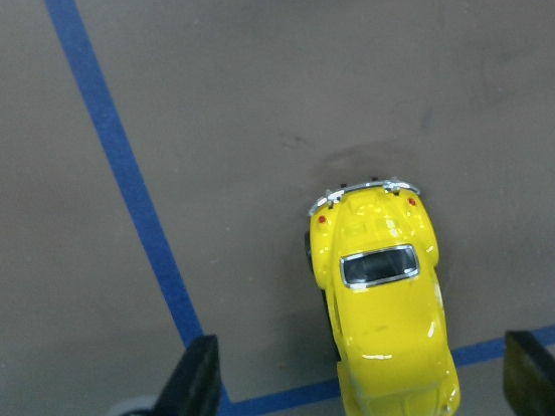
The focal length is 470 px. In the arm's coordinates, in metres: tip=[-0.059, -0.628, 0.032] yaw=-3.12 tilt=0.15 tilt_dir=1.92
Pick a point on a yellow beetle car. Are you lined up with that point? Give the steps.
Yellow beetle car: at (372, 245)
Going straight down, the gripper lands at: (358, 343)
Error right in the image ≈ 0.006 m
Error up in the image ≈ 0.035 m
Image right, in the arm's axes = (cos(yaw), sin(yaw)) = (cos(-3.12), sin(-3.12)) = (-1.000, -0.022)
Image up, in the arm's axes = (-sin(yaw), cos(yaw)) = (0.022, -1.000)
Move = error right * image right + error up * image up = 0.006 * (-1.000, -0.022) + 0.035 * (0.022, -1.000) = (-0.005, -0.035) m
Goal = tip + move = (-0.059, -0.628) + (-0.005, -0.035) = (-0.064, -0.663) m
Length of the move = sqrt((-0.005)^2 + (-0.035)^2) = 0.035 m
Lined up (within 0.02 m)? 0.035 >= 0.02, so no
